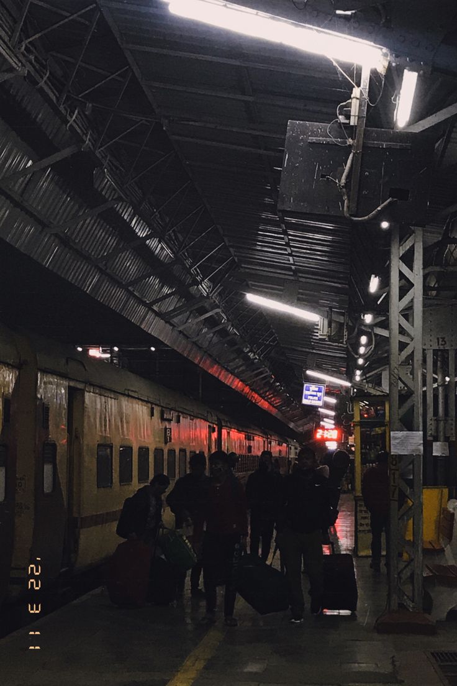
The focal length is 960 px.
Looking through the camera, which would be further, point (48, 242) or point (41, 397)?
point (48, 242)

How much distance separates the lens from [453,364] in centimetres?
1555

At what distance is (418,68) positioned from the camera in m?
7.39

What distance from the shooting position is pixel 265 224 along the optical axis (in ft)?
46.5

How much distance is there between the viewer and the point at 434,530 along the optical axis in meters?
15.2

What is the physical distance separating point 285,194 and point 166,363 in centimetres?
1817

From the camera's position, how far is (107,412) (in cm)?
1400

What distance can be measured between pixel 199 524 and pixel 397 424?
413 cm

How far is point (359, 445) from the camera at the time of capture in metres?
18.5

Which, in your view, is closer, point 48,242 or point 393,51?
point 393,51

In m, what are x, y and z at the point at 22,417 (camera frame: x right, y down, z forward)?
(-2.27, 0.83, 10.62)

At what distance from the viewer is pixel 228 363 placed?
2919 centimetres

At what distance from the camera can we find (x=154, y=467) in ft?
57.8

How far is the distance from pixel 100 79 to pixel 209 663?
6.54 metres

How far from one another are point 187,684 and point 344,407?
3338 cm

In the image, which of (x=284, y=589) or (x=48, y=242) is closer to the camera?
(x=284, y=589)

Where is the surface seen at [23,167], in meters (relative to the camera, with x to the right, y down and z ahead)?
(-2.50, -2.15, 11.75)

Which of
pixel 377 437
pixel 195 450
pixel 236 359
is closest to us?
pixel 377 437

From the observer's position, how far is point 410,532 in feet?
54.2

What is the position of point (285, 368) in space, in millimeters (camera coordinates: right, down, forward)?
(2113, 925, 35344)

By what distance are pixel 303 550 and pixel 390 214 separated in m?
3.92

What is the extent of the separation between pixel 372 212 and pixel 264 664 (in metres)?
4.28

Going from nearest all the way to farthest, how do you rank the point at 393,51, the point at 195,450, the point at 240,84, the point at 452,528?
the point at 393,51
the point at 240,84
the point at 452,528
the point at 195,450
